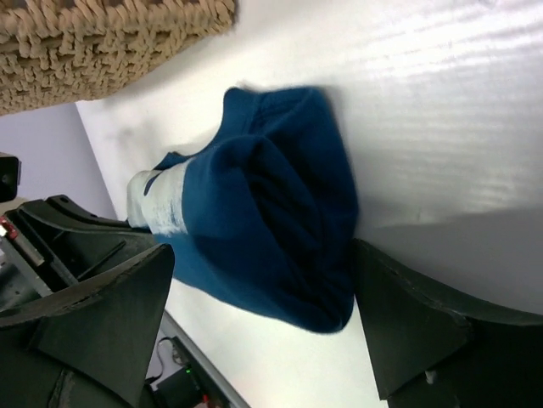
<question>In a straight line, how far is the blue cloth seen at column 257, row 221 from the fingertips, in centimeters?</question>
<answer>roughly 2 centimeters</answer>
